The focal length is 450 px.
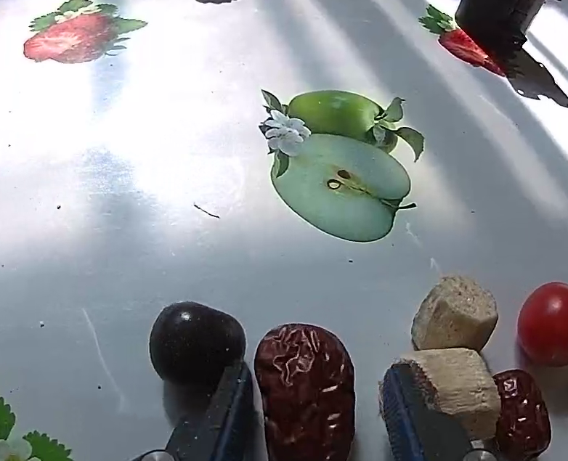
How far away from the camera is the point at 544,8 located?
1.178 feet

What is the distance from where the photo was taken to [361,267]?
157 mm

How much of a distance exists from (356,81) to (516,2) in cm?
15.3

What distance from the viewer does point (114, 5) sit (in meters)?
0.246

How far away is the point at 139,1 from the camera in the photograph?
9.84 inches

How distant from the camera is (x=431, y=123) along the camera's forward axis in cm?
21.4

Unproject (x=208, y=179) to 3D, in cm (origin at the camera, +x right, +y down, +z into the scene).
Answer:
(-2.9, -2.0, 17.0)

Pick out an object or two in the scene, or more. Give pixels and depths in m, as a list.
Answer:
- big wrinkly dark red date (306, 401): 0.099 m
- dark round plum (196, 341): 0.114 m

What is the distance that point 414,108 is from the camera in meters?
0.219

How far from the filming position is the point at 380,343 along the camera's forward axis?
0.141 m

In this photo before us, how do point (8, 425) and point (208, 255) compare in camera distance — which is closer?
point (8, 425)

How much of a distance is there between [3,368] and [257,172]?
118mm

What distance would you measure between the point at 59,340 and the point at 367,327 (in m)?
0.101

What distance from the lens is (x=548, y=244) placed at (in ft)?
0.586

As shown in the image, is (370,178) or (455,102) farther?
(455,102)

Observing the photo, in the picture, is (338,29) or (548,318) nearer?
(548,318)

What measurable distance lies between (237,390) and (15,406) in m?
0.073

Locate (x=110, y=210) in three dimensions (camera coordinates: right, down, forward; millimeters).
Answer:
(-64, -8, 156)
